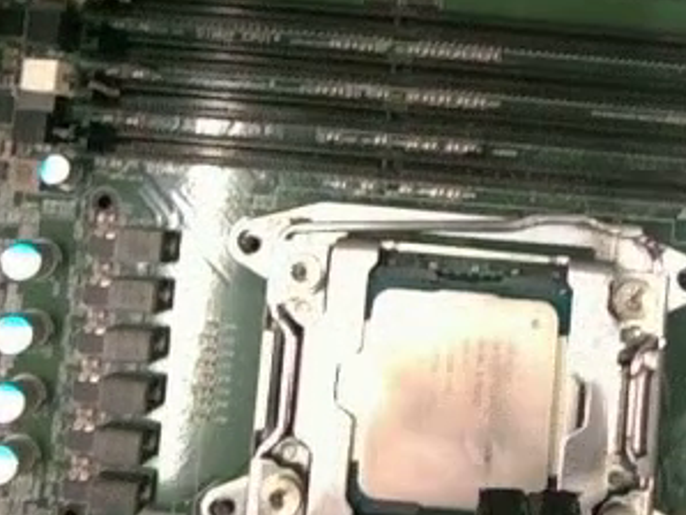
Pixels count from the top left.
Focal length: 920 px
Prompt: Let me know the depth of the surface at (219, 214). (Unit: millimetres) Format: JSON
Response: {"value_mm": 200}

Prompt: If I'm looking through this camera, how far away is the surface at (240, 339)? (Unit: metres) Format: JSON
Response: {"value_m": 0.199}

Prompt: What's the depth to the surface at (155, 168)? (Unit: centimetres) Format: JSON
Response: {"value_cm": 20.1}

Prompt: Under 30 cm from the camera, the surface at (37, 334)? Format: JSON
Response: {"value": true}

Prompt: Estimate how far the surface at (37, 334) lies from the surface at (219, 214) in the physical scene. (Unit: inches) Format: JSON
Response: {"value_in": 1.7}

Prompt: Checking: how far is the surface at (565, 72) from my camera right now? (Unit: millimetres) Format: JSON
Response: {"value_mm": 190}

